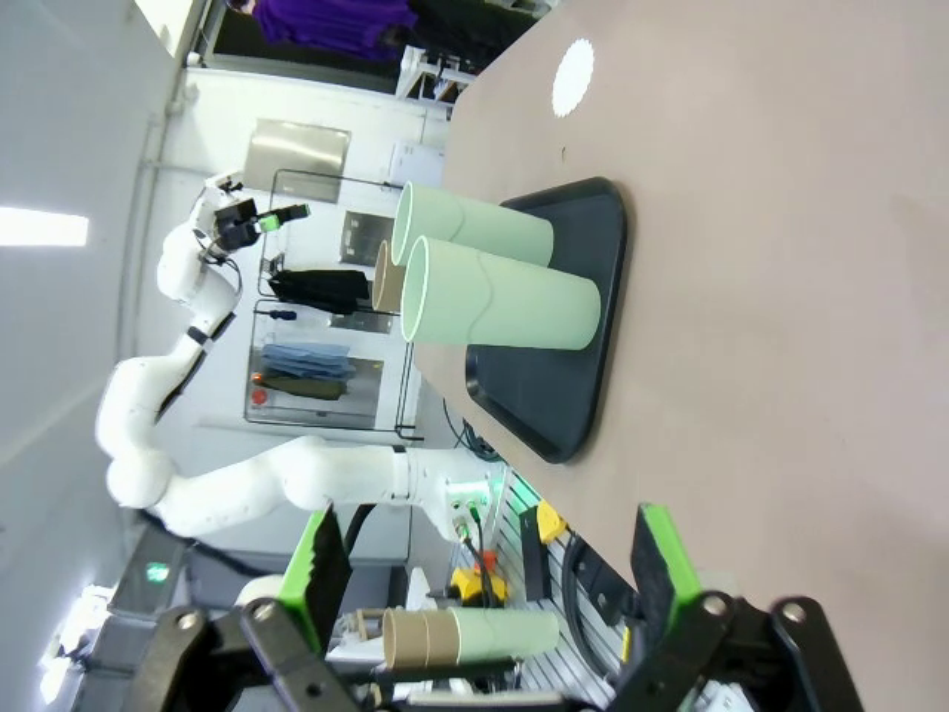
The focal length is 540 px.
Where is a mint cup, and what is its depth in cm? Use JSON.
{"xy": [436, 214], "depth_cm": 49.0}
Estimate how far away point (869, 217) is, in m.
0.213
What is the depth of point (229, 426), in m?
4.127
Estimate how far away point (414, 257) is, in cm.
45.2
